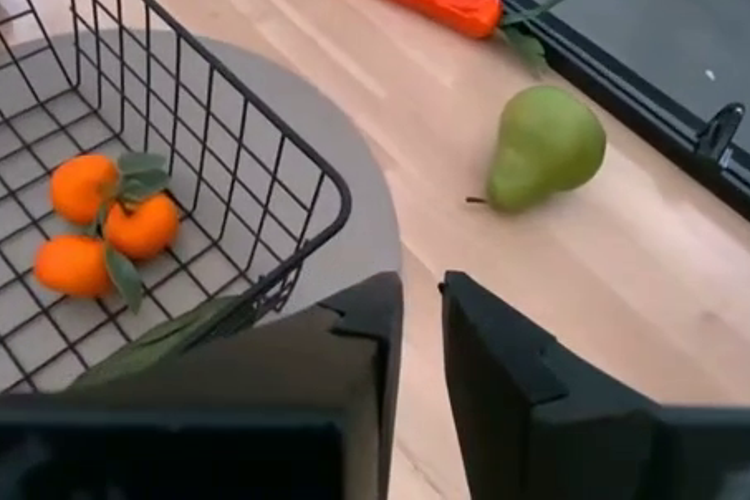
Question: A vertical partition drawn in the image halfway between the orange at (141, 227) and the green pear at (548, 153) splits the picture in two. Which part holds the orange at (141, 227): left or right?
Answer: left

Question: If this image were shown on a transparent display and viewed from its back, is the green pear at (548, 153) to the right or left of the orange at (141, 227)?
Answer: left

